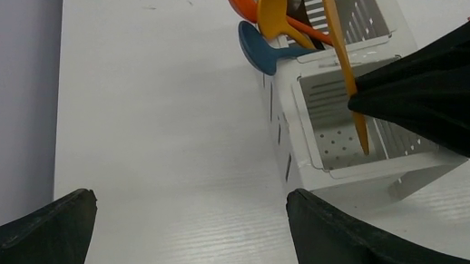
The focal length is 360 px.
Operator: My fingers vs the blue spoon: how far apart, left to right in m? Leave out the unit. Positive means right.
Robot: 0.044
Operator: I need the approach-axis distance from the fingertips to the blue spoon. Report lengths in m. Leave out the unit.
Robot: 0.116
